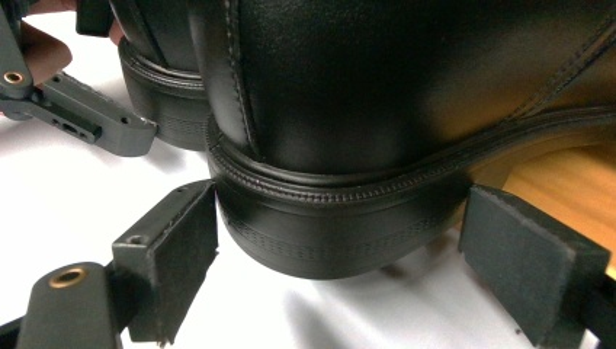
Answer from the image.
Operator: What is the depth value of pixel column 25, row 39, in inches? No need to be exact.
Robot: 5 in
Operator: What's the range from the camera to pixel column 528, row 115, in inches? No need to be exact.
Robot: 3 in
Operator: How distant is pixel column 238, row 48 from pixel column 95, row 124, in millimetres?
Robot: 102 mm
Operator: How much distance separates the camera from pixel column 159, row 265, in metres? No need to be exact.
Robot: 0.06 m
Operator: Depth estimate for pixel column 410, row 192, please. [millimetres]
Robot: 76 mm
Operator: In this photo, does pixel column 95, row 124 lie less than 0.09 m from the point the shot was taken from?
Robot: nope
